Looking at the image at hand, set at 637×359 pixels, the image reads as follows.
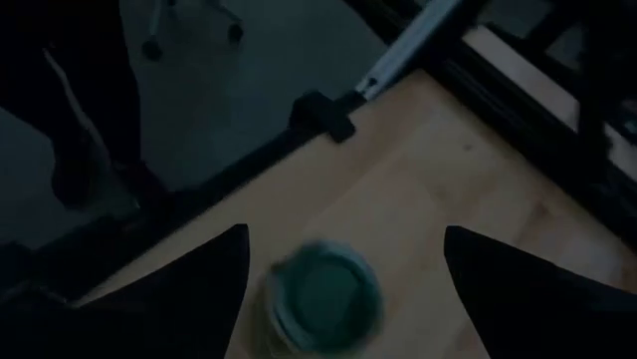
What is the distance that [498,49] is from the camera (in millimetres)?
438

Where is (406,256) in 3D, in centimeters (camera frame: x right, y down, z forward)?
(7.2, 6.3, 26.9)

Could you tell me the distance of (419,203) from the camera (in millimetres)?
299

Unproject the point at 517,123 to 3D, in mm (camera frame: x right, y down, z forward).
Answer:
(234, -69, 380)

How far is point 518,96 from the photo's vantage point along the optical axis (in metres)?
0.39

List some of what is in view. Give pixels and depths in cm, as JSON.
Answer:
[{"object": "green lid", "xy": [323, 298], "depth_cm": 12.5}]

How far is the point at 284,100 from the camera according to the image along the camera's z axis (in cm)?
129.8

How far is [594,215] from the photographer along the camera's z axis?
36.0 cm

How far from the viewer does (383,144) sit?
12.69 inches

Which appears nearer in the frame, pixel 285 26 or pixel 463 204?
pixel 463 204

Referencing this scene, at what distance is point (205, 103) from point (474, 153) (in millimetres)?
1063

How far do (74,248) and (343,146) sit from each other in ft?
0.72

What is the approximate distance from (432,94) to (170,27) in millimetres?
1323

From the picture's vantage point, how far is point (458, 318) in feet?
0.84

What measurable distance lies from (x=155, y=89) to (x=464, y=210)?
3.891 ft

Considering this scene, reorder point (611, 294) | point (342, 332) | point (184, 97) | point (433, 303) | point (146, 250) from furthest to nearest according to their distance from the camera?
point (184, 97) > point (433, 303) > point (146, 250) > point (342, 332) > point (611, 294)

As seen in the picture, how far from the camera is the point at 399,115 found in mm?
349

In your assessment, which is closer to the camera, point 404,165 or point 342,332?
point 342,332
